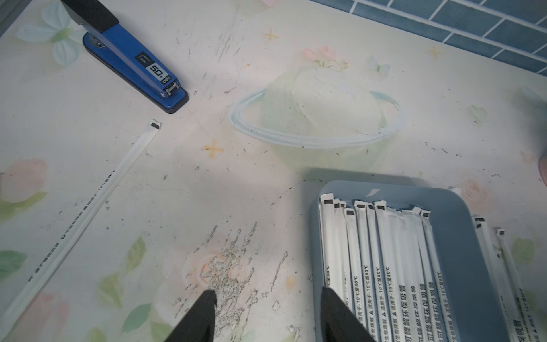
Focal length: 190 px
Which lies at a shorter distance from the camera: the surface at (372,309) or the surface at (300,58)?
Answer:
the surface at (372,309)
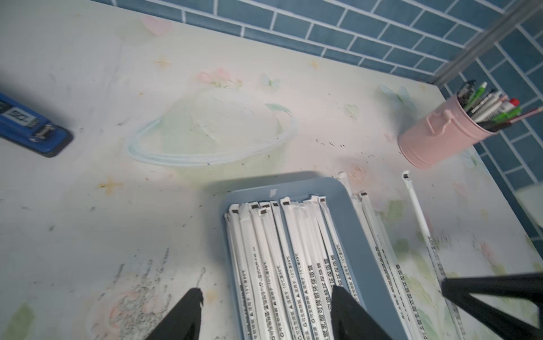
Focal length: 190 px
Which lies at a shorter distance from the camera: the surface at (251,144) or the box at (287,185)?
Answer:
the box at (287,185)
